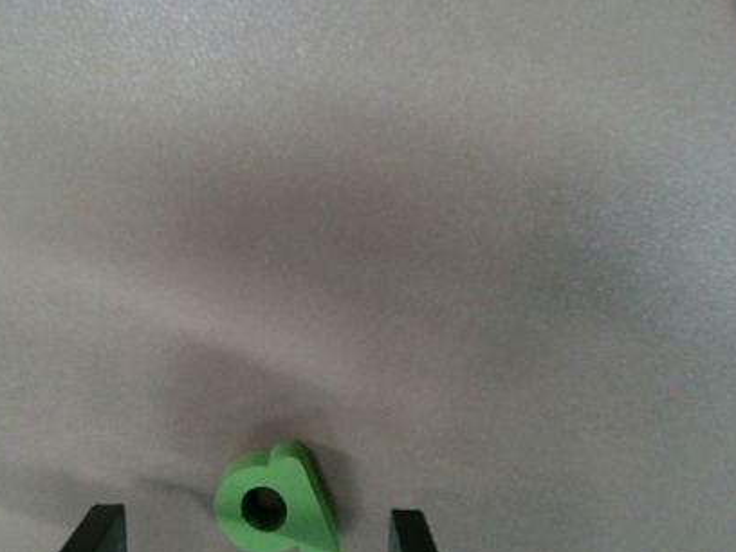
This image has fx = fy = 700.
Q: Which has the lower depth value, pixel (639,394) or pixel (255,46)?
A: pixel (255,46)
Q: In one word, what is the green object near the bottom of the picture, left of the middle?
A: Letter
Q: How much distance lies between pixel (165,215) and the green letter near (278,509), point to point?
A: roughly 7.6 cm
Q: I want to know how far the green letter near (278,509) is from the camera.
A: roughly 16.8 cm
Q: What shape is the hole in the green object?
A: The hole is round.
Q: Find which of pixel (177,4) and pixel (80,513) lies farther from the camera.
A: pixel (80,513)
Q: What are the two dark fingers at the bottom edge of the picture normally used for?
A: Gripping and holding objects
